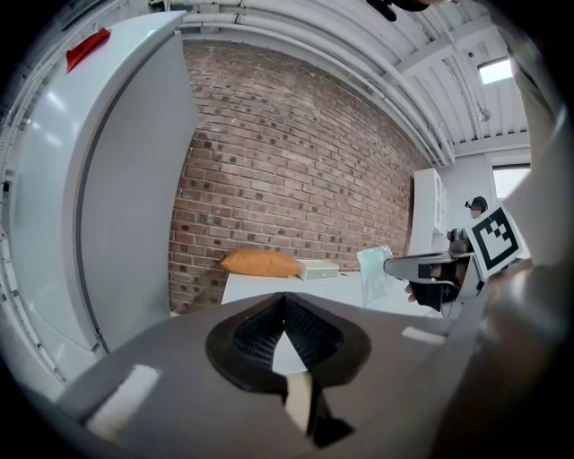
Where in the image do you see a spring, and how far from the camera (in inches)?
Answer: The camera can't see the spring from here.
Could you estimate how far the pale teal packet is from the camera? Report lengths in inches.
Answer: 7.3 inches
